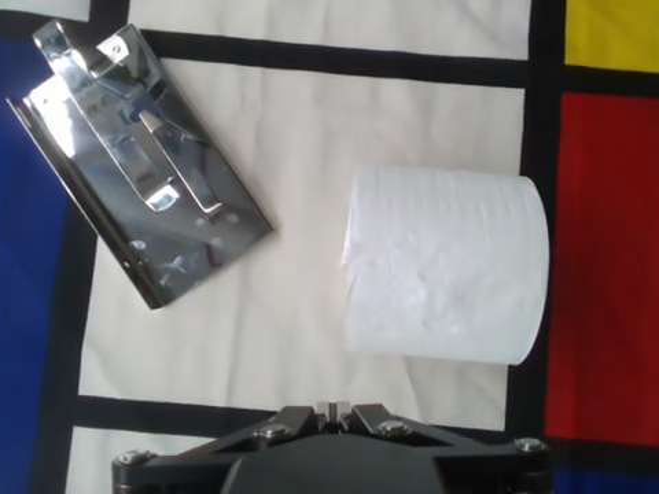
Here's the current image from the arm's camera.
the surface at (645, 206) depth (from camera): 441 mm
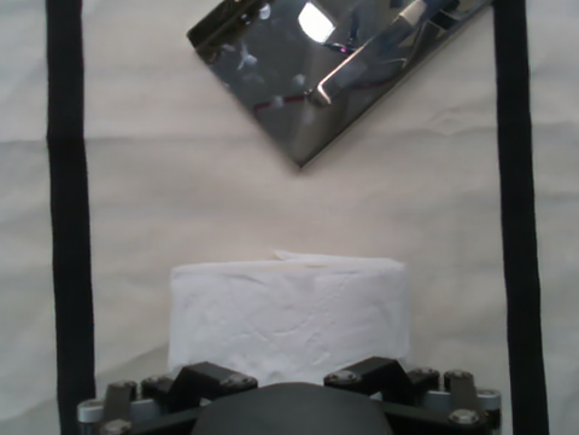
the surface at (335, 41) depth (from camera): 322 mm
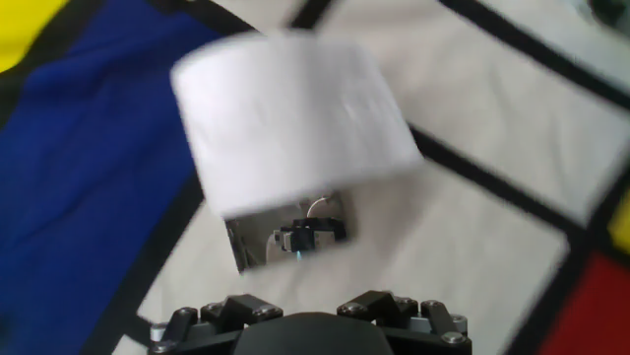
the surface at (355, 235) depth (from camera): 398 mm
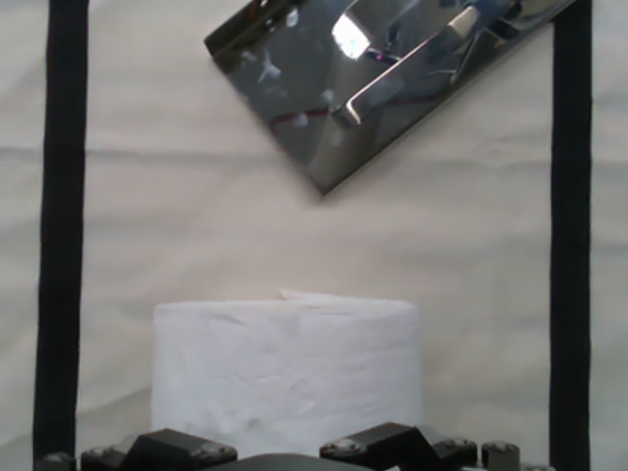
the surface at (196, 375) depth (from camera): 254 mm
